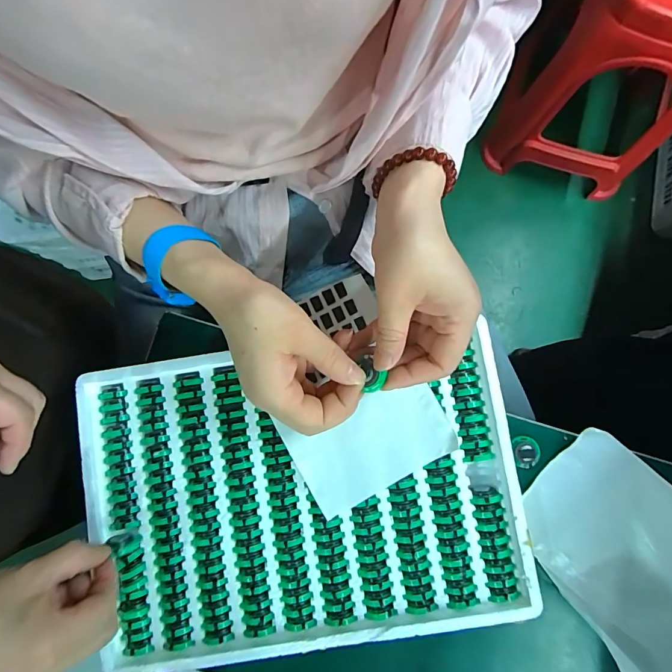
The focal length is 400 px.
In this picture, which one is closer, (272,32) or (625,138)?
(272,32)

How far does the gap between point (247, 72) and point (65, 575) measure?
13.48 inches

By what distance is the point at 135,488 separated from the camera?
33.8 centimetres

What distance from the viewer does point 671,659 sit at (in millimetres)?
350

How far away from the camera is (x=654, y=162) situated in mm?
1237

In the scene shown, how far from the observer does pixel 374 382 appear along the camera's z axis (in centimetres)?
28.9

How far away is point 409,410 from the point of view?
0.338 metres

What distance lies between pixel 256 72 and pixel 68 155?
5.61 inches

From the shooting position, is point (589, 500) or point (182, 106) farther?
point (589, 500)

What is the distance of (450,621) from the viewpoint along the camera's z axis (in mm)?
322

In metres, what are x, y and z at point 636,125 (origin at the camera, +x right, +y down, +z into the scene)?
(0.877, -0.613, 1.214)

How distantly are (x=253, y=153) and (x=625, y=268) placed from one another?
4.430 ft

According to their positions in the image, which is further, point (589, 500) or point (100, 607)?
point (589, 500)

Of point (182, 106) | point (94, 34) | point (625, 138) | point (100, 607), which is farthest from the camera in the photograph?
point (625, 138)

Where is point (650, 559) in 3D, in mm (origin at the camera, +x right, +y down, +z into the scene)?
(273, 194, 350)

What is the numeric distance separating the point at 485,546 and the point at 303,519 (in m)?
0.154

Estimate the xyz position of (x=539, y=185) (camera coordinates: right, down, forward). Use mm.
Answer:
(638, -470, 1289)

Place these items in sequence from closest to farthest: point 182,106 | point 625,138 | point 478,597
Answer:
1. point 182,106
2. point 478,597
3. point 625,138

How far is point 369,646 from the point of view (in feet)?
1.172

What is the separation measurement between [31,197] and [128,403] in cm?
17.9

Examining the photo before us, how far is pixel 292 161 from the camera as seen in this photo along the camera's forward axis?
305mm

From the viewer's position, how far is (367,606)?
326 mm

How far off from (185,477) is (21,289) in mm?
278
